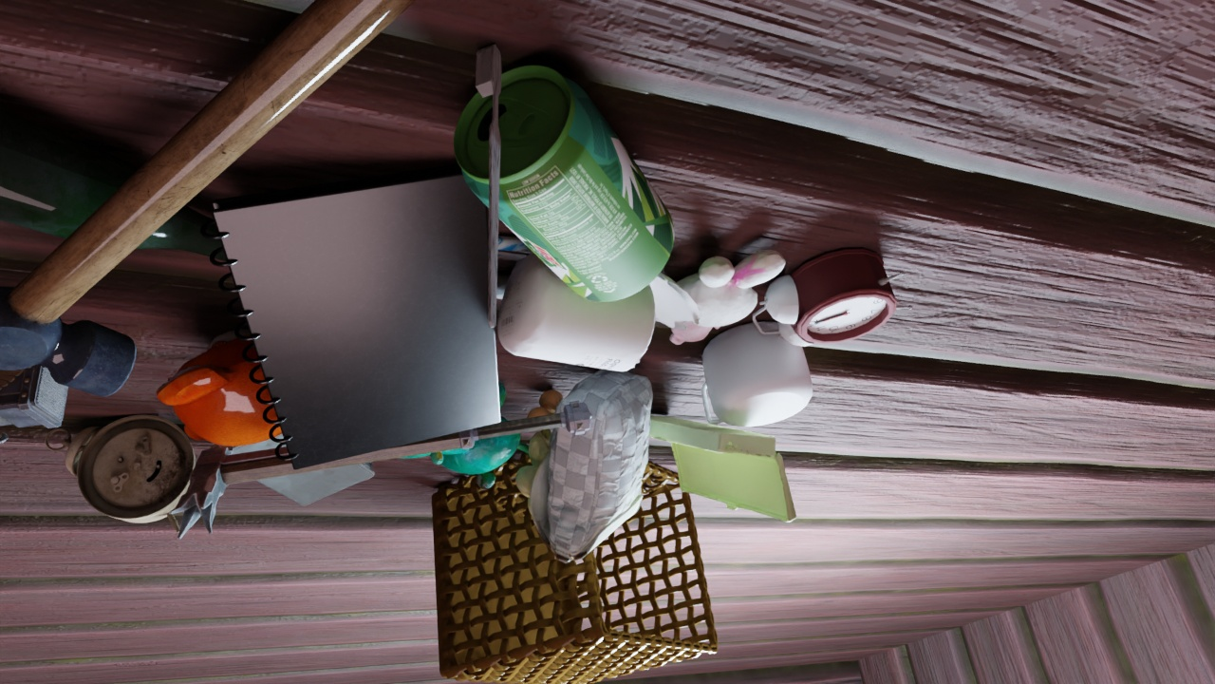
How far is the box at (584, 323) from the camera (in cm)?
64.6
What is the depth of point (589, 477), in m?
0.770
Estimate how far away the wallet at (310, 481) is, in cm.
82.9
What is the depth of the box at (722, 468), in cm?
86.0
